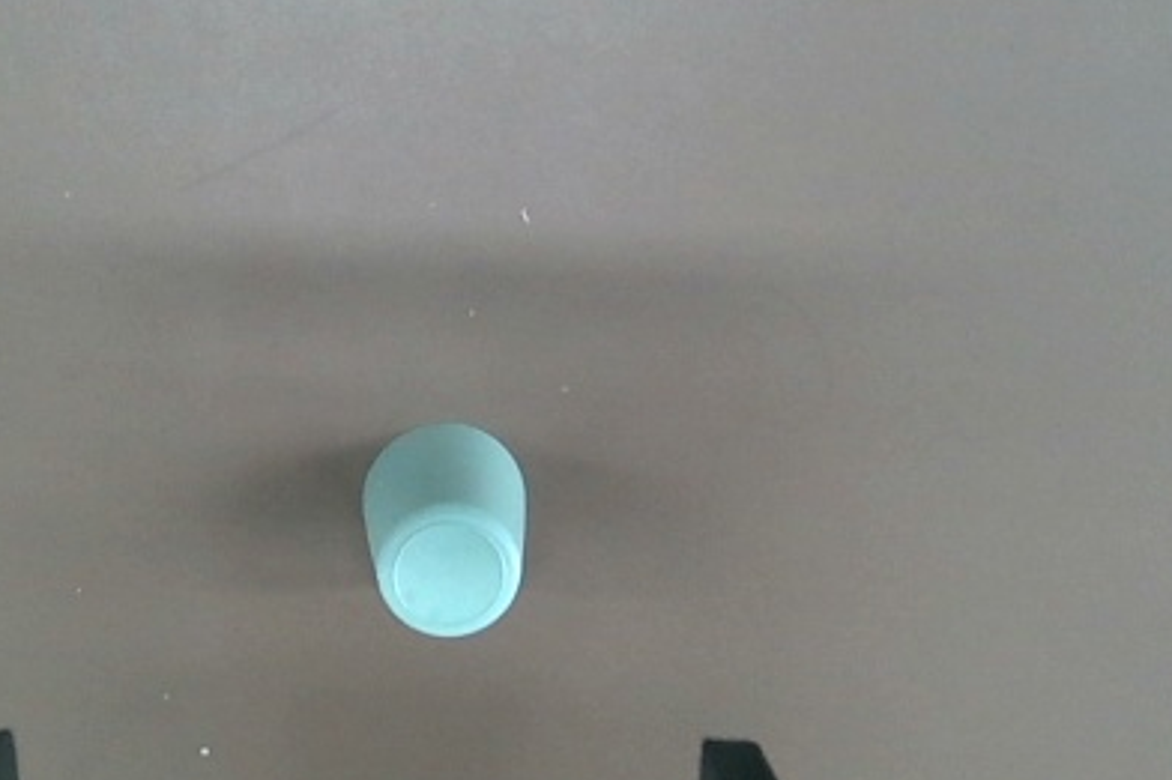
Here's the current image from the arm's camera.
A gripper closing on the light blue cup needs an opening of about 0.062 m.
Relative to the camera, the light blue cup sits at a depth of 0.454 m.
